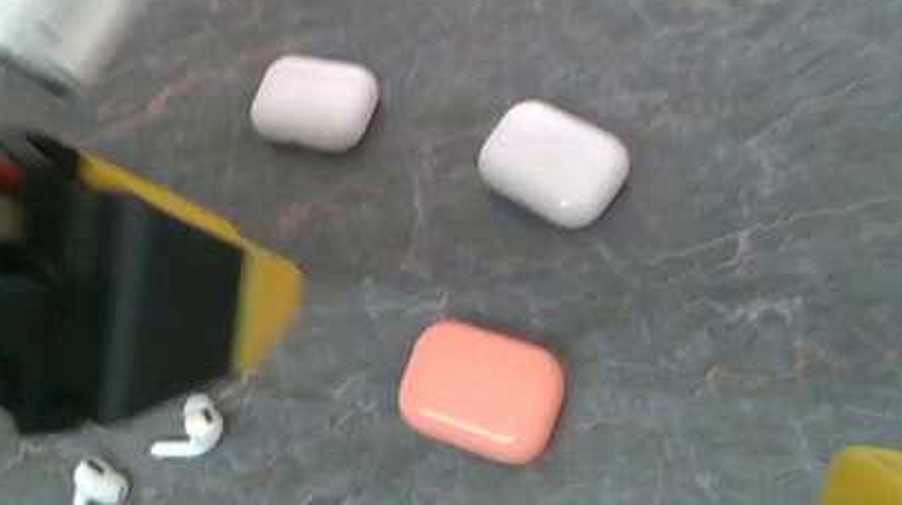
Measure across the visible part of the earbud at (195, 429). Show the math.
Physical size ≈ 2.6 cm
Opposite edges: (175, 457), (212, 408)
Apparent size = √((212 - 175)² + (457 - 408)²) = 61 px
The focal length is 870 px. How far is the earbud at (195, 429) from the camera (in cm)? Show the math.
Depth = focal length · physical size / apparent size = 870 · 2.6 / 61 = 37.1 cm
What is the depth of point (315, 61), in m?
0.423
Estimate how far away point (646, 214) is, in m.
0.362
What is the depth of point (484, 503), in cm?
32.1
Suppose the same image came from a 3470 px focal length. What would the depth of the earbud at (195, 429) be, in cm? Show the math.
Depth = focal length · physical size / apparent size = 3470 · 2.6 / 61 = 147.9 cm
